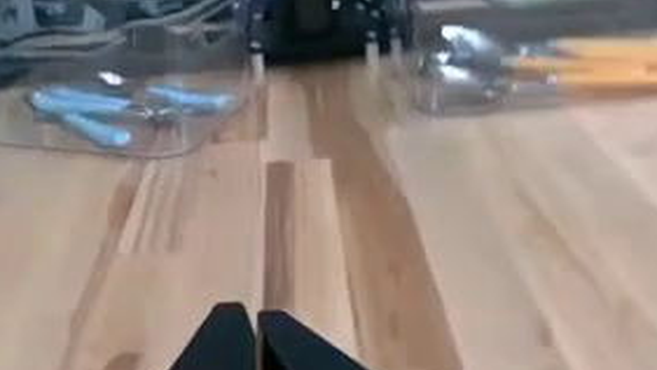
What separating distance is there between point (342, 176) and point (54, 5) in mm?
363

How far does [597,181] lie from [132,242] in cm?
28.2

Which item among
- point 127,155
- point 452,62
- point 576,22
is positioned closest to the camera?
point 127,155

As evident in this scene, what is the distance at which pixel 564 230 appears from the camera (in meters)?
0.437

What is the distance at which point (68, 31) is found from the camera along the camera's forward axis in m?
0.695

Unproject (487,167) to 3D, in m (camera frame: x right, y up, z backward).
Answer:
(0.099, 0.011, -0.511)

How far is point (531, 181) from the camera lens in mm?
492

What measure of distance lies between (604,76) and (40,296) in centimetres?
45.0

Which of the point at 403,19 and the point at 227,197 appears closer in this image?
the point at 227,197

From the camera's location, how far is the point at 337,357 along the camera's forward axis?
0.088 meters

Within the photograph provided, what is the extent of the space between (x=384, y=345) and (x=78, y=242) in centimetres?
20.2

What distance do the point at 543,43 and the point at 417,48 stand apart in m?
0.111

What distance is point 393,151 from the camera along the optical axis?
541 millimetres

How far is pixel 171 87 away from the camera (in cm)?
64.9

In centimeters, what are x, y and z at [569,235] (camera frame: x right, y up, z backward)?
(12.7, -2.7, -43.4)

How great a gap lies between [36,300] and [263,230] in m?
0.138

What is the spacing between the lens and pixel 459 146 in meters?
0.543

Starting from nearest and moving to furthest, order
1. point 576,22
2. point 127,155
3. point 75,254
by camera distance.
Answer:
point 75,254 → point 127,155 → point 576,22

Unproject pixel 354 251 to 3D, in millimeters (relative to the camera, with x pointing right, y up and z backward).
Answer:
(13, -37, -426)

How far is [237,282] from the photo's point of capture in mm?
400

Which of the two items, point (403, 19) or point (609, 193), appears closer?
point (609, 193)

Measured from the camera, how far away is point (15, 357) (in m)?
0.346

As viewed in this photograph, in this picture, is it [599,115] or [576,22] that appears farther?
[576,22]
